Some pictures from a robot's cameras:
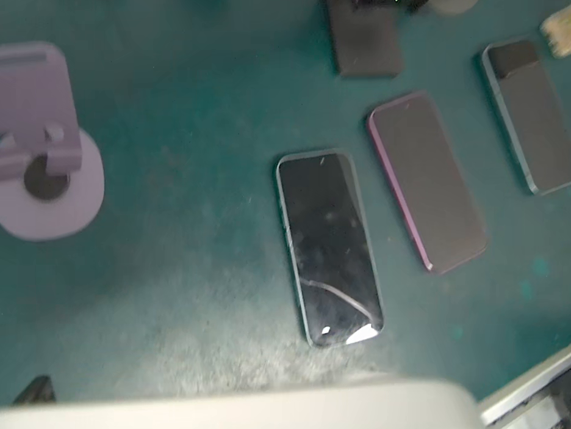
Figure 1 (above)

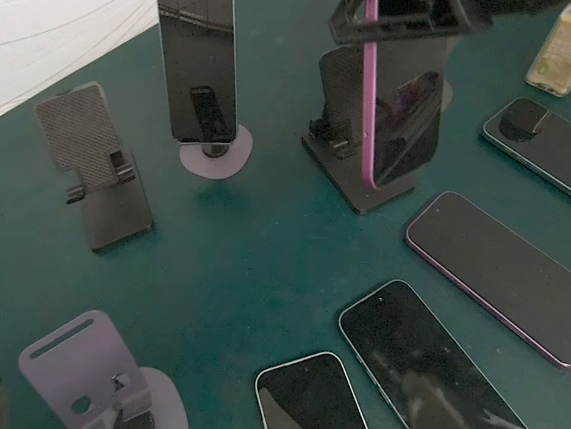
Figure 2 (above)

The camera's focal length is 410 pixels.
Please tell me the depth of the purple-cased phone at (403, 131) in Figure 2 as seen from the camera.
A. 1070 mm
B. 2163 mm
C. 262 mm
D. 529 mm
C.
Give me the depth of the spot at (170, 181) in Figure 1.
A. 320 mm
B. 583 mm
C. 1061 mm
A.
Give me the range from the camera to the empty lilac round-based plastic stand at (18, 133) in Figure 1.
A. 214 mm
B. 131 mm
A.
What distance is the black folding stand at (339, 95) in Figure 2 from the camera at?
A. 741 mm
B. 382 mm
B.
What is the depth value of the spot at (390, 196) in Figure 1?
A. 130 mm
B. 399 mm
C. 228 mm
B.
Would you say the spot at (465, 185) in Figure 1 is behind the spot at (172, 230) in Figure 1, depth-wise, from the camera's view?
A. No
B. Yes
B.
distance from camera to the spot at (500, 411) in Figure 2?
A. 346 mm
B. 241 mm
A.
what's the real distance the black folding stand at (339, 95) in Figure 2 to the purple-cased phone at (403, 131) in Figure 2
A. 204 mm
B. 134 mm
B.
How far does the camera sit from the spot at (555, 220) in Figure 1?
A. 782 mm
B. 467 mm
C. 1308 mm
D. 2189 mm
B.
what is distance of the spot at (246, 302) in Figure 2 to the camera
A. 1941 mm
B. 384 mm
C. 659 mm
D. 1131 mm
B.
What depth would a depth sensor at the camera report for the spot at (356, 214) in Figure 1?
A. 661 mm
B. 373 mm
B.
